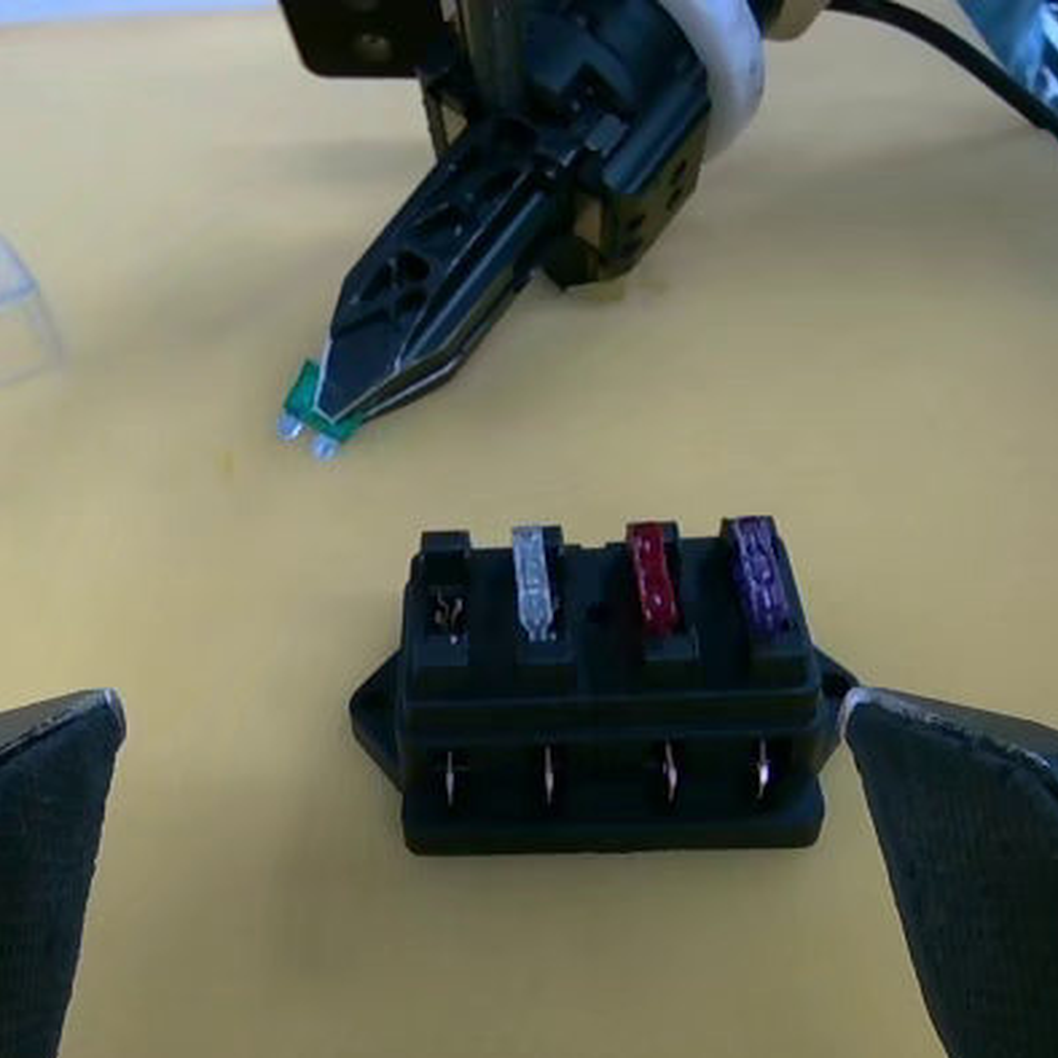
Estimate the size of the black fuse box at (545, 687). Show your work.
Real size ≈ 8.1 cm
Opposite edges: (358, 691), (852, 681)
Size in the image = √((852 - 358)² + (691 - 681)²) = 494 px
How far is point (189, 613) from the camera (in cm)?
20.2
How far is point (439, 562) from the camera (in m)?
0.161
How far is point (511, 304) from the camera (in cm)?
26.0
